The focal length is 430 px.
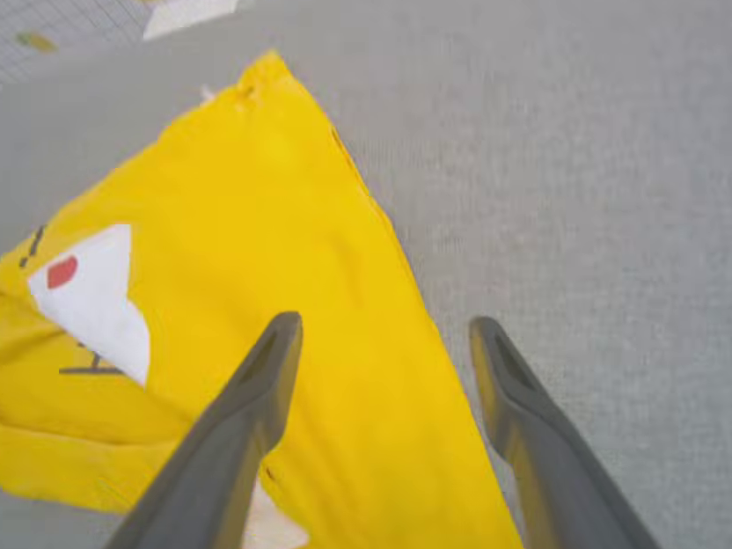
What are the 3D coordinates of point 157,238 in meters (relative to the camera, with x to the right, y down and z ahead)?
(-0.121, -0.021, 0.253)

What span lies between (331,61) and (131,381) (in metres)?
0.245

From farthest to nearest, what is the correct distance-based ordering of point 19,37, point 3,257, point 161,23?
point 19,37
point 161,23
point 3,257

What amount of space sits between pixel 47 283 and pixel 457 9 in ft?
1.049

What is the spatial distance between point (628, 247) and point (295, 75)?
24.3 cm

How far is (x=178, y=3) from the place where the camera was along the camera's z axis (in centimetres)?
89.5

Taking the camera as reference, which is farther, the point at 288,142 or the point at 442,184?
the point at 288,142

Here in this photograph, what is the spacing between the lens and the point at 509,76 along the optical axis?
252 millimetres

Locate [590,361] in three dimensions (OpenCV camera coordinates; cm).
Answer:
(9.5, 3.7, 18.1)

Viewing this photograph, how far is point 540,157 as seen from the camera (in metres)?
0.224

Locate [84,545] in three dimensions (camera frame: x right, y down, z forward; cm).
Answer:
(-15.0, 14.5, 22.4)

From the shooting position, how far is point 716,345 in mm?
170

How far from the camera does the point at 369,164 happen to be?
254mm

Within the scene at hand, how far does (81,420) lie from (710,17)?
42.0 cm

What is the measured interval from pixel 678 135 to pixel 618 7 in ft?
0.332

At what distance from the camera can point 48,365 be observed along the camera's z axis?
26.5 centimetres

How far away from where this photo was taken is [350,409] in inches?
7.42

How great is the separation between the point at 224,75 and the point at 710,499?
1.261ft

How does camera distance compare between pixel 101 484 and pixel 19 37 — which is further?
pixel 19 37

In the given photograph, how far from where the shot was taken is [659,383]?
171mm

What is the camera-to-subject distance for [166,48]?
393 millimetres

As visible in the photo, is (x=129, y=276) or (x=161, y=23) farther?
(x=161, y=23)

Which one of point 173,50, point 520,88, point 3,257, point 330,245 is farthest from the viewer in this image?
point 173,50
